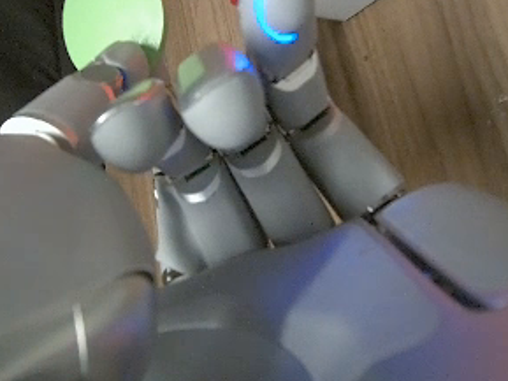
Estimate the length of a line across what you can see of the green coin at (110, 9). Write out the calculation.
Actual span ≈ 3.5 cm
Edge pixels: (64, 12), (163, 7)
Apparent span = √((163 - 64)² + (12 - 7)²) = 99 px
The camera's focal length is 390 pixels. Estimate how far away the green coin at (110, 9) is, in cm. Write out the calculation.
Distance from the camera = focal length · actual span / apparent span = 390 · 3.5 / 99 = 13.8 cm
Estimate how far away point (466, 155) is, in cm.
17.7
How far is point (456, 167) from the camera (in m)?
0.181
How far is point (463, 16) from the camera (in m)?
0.175
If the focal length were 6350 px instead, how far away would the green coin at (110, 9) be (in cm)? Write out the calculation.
Distance from the camera = focal length · actual span / apparent span = 6350 · 3.5 / 99 = 224.5 cm
